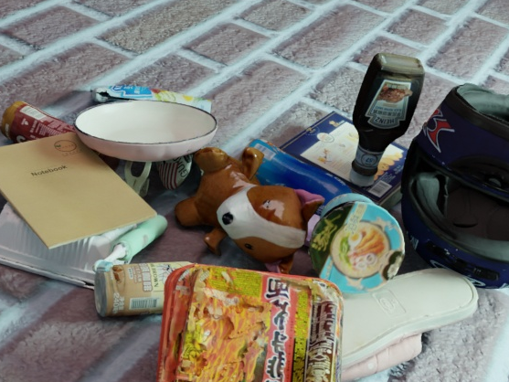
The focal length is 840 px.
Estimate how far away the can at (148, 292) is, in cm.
95.8
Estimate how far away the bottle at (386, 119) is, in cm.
114.8
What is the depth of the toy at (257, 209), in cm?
106.1
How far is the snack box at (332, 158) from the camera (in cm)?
127.9
